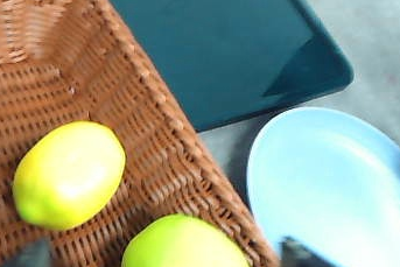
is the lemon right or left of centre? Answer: Left.
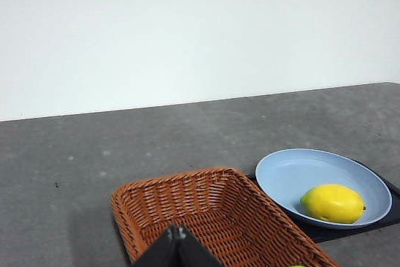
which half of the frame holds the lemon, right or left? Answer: Right.
